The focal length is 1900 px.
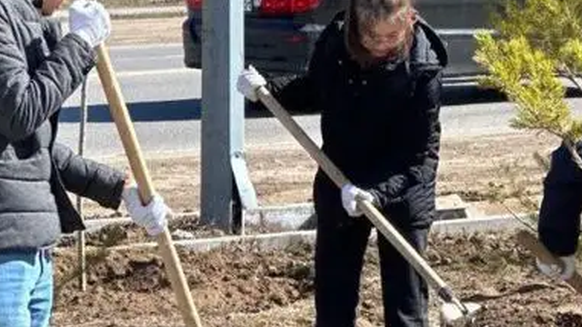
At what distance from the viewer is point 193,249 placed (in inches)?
373

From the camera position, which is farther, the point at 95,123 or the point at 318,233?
the point at 95,123

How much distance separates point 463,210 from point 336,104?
13.9ft

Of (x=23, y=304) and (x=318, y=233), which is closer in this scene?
(x=23, y=304)

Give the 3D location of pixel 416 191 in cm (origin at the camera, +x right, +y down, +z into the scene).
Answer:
(43, 10, 645)

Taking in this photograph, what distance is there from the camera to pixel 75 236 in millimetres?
9290

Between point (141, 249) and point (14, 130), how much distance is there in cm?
492

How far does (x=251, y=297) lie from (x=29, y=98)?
4.52 metres

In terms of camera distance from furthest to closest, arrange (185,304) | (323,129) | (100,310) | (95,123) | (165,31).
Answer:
(165,31) → (95,123) → (100,310) → (323,129) → (185,304)

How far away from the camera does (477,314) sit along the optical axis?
6.77m

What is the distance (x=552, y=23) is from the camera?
4.47m

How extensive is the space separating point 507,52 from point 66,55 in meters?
1.26

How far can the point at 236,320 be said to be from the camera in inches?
335

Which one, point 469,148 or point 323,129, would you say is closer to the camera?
point 323,129

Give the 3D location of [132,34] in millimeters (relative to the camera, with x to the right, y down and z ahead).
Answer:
(-2140, -1741, 25839)

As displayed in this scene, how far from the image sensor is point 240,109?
1031 cm

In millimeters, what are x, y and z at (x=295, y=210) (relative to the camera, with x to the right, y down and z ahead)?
(25, 252, 10284)

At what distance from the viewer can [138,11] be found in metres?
29.4

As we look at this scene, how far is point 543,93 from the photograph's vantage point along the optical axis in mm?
3868

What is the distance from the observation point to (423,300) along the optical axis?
671 cm

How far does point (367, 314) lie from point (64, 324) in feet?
4.45

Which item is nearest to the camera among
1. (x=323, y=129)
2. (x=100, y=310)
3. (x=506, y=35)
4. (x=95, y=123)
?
(x=506, y=35)

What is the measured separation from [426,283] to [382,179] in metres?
0.45
